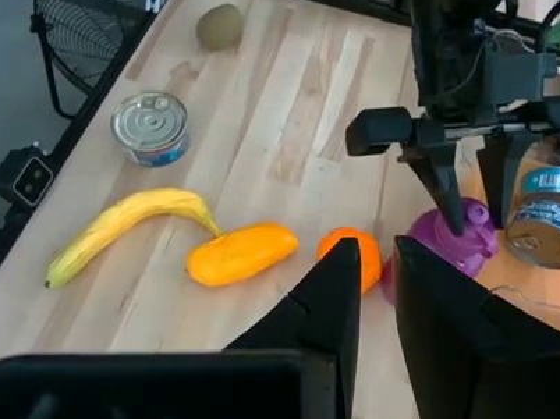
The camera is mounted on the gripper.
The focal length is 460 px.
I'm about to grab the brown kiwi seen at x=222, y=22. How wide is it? I'd say 6.2 cm.
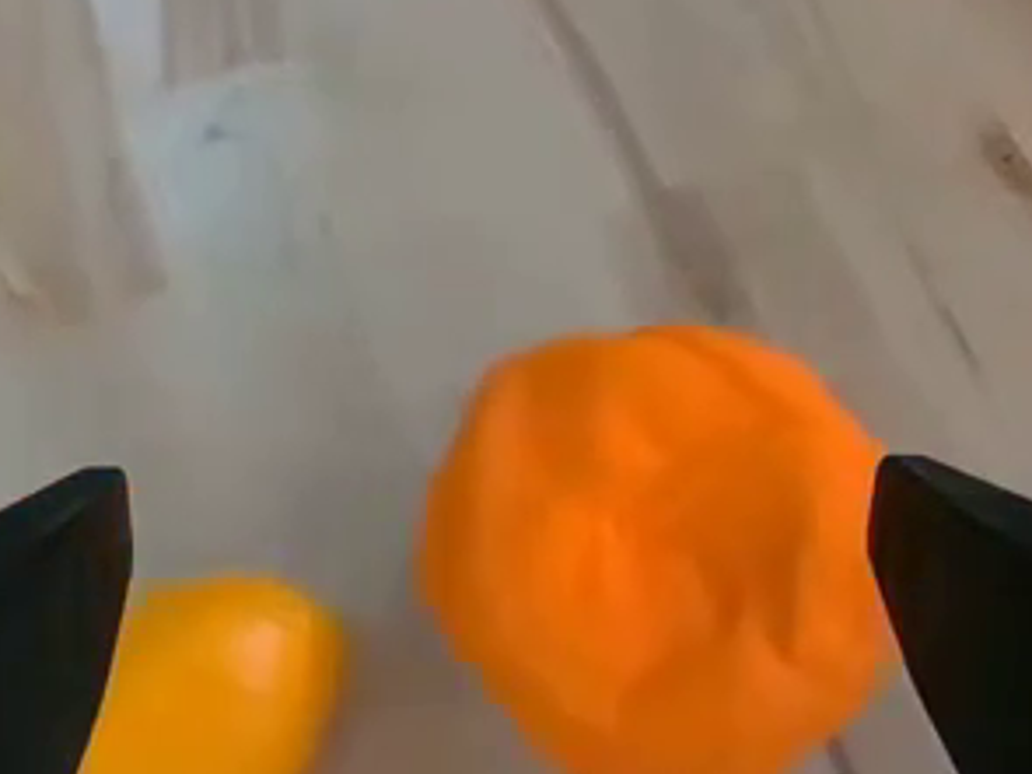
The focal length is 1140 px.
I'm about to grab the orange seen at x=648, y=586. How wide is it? I'd say 6.3 cm.
